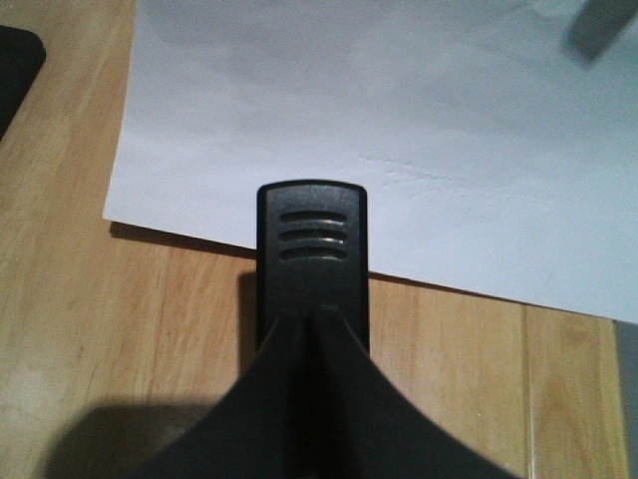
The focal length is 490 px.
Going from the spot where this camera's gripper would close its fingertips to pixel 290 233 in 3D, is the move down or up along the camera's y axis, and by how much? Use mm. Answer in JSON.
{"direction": "up", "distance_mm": 26}

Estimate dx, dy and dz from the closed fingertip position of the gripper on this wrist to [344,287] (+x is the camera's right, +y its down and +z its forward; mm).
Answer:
(9, -12, 8)

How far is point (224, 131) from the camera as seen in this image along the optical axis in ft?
0.81

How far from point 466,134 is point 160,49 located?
172mm

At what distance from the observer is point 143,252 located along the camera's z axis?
219mm

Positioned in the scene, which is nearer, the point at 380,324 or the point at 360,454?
the point at 360,454

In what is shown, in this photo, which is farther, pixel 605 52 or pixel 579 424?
pixel 605 52

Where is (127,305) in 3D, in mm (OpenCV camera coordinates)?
(-76, 37, 208)

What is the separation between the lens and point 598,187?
9.37 inches

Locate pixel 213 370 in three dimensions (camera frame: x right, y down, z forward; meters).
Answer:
(-0.037, 0.061, 0.197)

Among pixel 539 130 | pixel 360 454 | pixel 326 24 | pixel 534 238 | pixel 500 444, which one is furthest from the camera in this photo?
pixel 326 24

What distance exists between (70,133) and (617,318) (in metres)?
0.27

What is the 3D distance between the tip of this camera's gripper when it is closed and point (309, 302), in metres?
0.01

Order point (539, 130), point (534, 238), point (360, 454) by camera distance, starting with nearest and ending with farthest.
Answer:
point (360, 454) → point (534, 238) → point (539, 130)

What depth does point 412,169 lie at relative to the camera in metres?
0.24

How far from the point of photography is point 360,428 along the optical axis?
0.227 feet

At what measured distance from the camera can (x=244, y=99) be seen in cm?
25.7

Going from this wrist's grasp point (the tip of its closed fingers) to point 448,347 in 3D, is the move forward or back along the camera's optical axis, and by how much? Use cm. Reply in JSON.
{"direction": "forward", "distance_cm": 8.3}

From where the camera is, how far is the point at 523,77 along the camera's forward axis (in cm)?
26.8

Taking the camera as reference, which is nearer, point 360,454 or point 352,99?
point 360,454

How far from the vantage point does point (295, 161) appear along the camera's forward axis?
0.786ft

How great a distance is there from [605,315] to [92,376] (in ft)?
0.70

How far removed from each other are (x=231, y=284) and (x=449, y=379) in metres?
0.10

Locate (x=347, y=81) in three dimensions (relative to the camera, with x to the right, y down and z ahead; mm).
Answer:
(21, -73, 263)

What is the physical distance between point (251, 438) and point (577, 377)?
18.0 cm

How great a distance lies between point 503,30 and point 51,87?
9.86 inches

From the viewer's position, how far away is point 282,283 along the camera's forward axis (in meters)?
0.13
